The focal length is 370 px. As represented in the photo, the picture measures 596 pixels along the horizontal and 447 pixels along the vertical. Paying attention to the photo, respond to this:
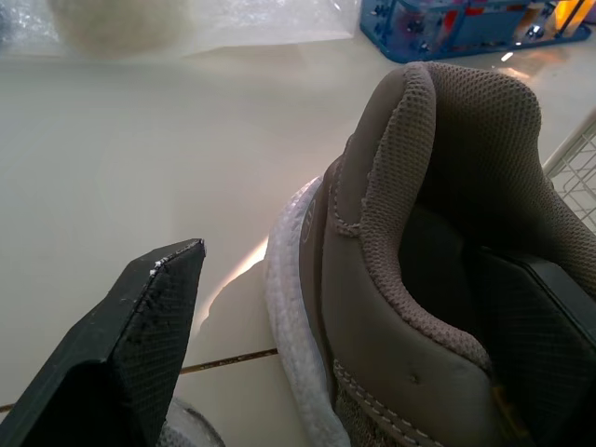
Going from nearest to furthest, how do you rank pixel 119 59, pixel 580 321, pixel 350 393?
1. pixel 580 321
2. pixel 350 393
3. pixel 119 59

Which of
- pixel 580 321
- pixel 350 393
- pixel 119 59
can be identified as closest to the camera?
pixel 580 321

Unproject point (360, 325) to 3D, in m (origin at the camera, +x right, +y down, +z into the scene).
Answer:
(0.013, 0.022, 0.077)

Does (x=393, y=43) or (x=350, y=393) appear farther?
(x=393, y=43)

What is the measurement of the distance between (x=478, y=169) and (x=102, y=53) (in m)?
0.260

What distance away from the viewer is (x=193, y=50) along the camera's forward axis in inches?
10.41

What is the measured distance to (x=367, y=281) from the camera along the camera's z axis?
0.075 meters

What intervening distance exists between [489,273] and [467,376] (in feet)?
0.101

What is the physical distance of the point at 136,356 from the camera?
6.2 cm

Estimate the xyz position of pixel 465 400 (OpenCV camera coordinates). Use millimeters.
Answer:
(31, 33, 67)

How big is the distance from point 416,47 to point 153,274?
1.075 ft

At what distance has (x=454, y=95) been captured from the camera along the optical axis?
0.252ft

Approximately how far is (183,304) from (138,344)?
2.1 centimetres

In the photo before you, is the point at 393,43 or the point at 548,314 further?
the point at 393,43

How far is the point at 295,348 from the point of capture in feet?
0.343

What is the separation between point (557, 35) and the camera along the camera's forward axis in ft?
1.291

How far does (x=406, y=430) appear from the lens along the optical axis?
73mm

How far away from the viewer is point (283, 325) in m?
0.109

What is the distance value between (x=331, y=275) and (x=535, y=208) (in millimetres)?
51

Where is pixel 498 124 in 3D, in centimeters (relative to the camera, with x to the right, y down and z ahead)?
(4.2, -2.0, 7.6)

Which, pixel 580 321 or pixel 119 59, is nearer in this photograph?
pixel 580 321

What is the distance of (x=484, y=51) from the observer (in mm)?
363

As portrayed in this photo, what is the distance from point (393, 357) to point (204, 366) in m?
0.083
